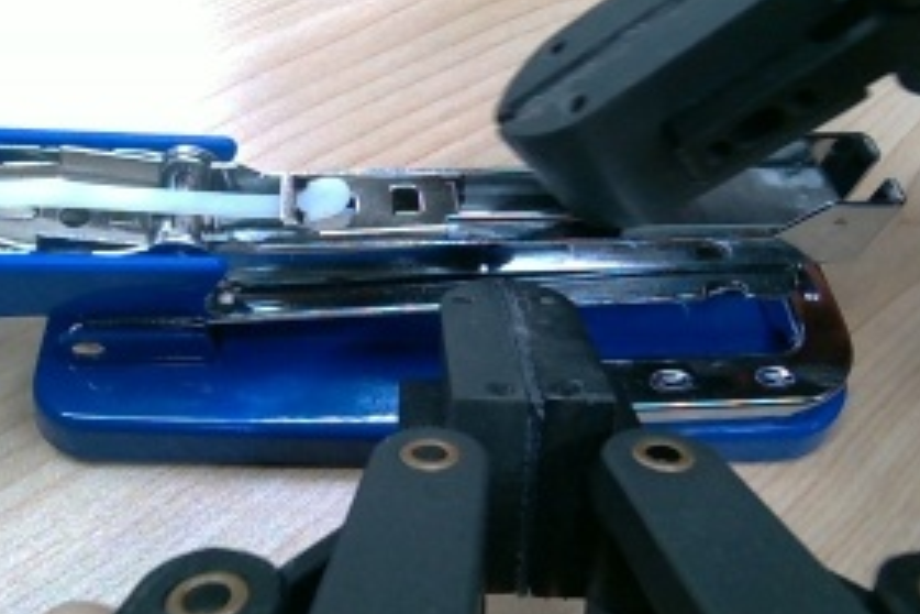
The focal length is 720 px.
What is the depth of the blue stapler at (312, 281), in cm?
10.9
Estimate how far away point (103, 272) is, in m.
0.093
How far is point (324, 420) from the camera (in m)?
0.108
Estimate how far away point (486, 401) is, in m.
0.062
